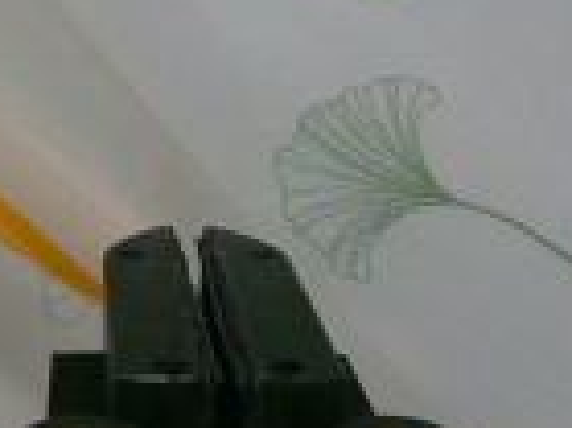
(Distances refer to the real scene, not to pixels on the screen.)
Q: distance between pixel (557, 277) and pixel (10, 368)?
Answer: About 10.0 centimetres.
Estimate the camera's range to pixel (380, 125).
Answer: About 18.6 centimetres.
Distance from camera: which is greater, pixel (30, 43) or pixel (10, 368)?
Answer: Pixel (30, 43).
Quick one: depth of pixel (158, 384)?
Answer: About 7.6 centimetres.
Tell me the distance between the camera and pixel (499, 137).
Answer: About 19.3 centimetres.
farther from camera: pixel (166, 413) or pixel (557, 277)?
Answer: Pixel (557, 277).
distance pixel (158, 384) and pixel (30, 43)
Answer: About 11.8 centimetres.
